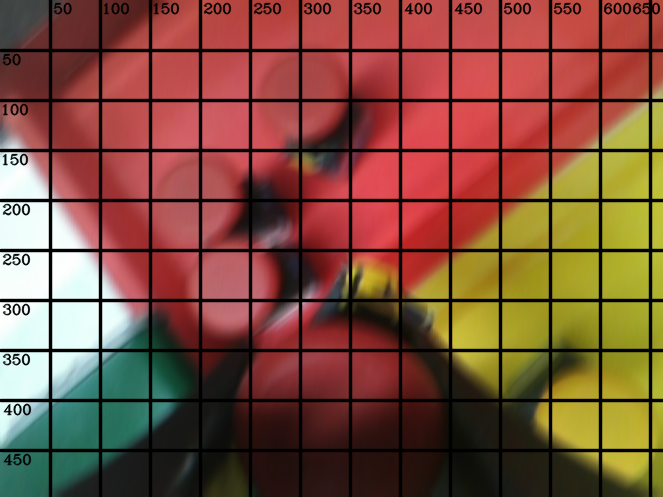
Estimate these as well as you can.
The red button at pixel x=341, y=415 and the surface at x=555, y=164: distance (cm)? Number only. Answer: 19.6
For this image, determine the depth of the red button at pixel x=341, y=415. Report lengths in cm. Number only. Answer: 7.7
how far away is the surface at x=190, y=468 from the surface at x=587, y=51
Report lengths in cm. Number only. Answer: 27.9
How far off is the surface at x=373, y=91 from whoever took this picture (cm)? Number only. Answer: 28.5
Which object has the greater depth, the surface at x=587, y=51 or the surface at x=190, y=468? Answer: surface at x=587, y=51
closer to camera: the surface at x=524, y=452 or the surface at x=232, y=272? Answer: surface at x=524, y=452
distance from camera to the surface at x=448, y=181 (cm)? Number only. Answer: 27.0
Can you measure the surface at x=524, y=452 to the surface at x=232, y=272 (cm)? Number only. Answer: 15.7
